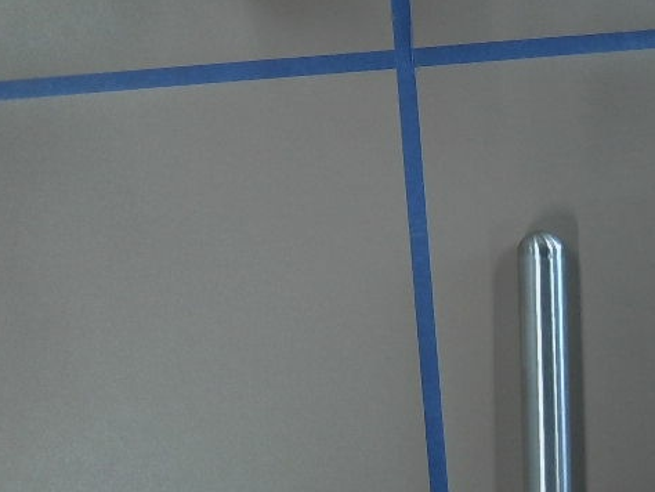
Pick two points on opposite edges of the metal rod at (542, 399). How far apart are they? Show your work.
Real span ~ 2.3 cm
Endpoints: (525, 400), (567, 399)
Span in pixels = sqrt((567 - 525)**2 + (400 - 399)**2) = 42 px
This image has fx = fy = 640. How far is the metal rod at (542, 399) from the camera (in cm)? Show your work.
Distance from the camera = focal length * real span / span in pixels = 640 * 2.3 / 42 = 35.0 cm
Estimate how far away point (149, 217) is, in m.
0.342
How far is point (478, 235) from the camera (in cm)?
34.5
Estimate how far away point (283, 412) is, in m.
0.351
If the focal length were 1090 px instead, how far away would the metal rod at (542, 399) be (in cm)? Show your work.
Distance from the camera = focal length * real span / span in pixels = 1090 * 2.3 / 42 = 59.7 cm
